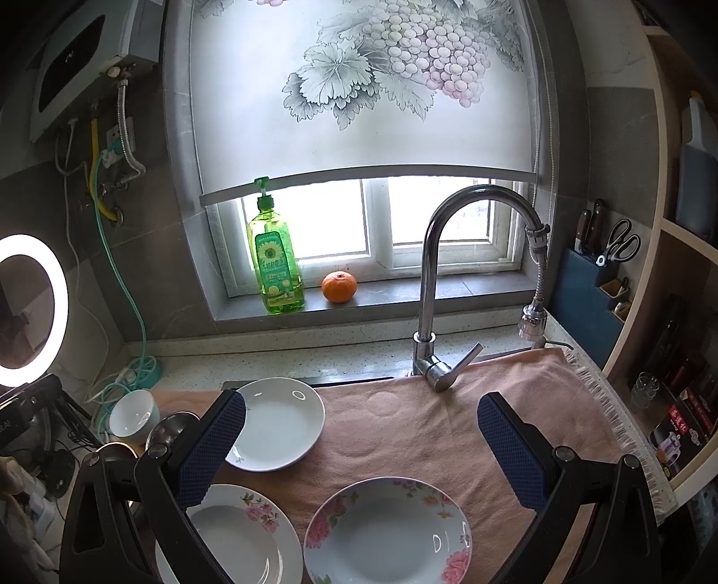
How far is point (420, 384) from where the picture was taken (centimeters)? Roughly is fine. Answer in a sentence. The camera sees point (420, 384) at a depth of 45cm.
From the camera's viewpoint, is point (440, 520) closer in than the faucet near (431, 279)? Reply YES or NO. YES
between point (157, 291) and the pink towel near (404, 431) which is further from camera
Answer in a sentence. Between point (157, 291) and the pink towel near (404, 431), the greater distance from the camera belongs to point (157, 291).
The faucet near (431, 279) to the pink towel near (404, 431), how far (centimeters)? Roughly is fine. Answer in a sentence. Measured point to point, the faucet near (431, 279) and the pink towel near (404, 431) are 22cm apart.
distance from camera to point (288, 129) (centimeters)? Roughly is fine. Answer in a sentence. From the lens, point (288, 129) is about 44cm away.
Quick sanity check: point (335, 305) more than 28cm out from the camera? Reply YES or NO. YES
